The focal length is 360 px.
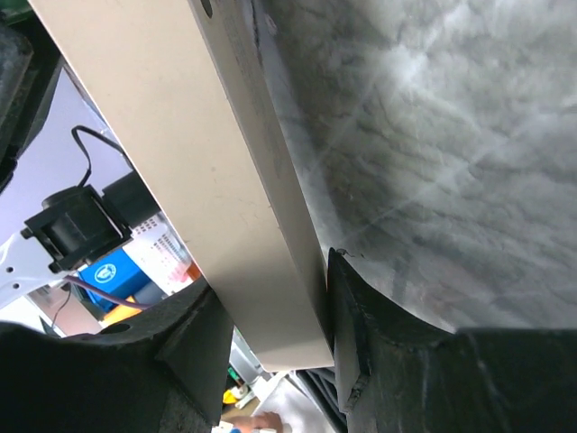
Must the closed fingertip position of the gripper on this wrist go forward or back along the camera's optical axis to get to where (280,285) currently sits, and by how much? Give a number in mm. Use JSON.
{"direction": "back", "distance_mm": 53}

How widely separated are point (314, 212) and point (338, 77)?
0.073 meters

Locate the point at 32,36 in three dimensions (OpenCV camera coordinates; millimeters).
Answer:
(-58, -39, 77)

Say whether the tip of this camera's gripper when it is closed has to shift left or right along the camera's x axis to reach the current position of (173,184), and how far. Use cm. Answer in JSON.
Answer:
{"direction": "left", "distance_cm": 2.2}

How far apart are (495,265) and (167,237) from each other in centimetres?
88.8

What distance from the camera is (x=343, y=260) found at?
13.0cm

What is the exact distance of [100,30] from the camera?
0.060 metres

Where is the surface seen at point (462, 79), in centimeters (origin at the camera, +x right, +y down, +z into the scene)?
(3.2, -2.6, 6.7)

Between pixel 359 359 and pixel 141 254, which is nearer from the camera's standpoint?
pixel 359 359

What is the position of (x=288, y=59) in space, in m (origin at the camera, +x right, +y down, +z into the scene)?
(-0.002, -0.046, 0.105)

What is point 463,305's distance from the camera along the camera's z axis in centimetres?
11.2

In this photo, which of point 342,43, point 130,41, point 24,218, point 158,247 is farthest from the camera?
point 158,247

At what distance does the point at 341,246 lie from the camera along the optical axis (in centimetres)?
15.7

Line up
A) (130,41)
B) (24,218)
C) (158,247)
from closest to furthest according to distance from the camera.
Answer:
(130,41) → (24,218) → (158,247)

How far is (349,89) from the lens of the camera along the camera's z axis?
0.093 metres

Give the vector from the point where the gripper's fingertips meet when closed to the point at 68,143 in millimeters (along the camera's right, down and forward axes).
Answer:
(-420, -150, 506)

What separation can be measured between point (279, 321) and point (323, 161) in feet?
0.184

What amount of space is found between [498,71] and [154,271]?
102.0cm

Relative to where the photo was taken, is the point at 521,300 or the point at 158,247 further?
the point at 158,247

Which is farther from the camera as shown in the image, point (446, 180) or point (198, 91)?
point (446, 180)

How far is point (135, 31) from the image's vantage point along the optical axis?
60 mm

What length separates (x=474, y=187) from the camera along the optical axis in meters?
0.081

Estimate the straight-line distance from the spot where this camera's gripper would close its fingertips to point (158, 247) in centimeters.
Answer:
83.5

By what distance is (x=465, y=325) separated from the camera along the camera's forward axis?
0.387ft

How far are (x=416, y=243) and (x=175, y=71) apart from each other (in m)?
0.084

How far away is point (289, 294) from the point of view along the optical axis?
0.099 m

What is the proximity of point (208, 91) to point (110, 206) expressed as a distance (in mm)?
415
